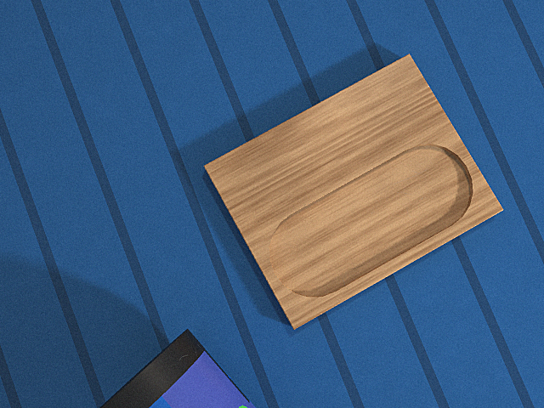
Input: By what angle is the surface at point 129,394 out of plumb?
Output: 88°
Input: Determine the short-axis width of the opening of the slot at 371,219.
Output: 2 inches
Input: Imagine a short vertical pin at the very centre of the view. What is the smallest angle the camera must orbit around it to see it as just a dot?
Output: 5°
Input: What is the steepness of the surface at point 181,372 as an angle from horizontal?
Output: 44°
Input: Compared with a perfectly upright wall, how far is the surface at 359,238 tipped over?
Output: 90°
